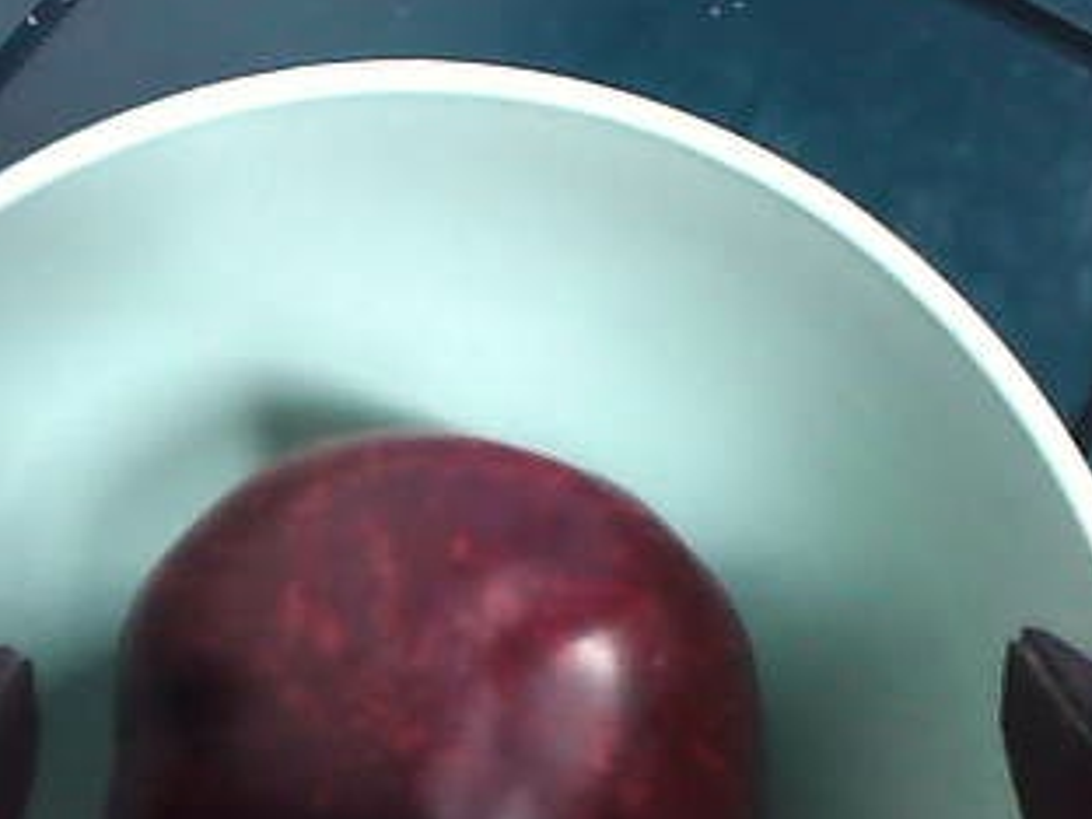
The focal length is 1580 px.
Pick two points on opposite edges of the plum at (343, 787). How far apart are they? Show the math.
True size ≈ 5.6 cm
Endpoints: (110, 787), (757, 787)
Size in pixels = 757 - 110 = 647 px
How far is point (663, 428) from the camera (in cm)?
17.3
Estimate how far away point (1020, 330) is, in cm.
20.5
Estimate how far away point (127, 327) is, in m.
0.151
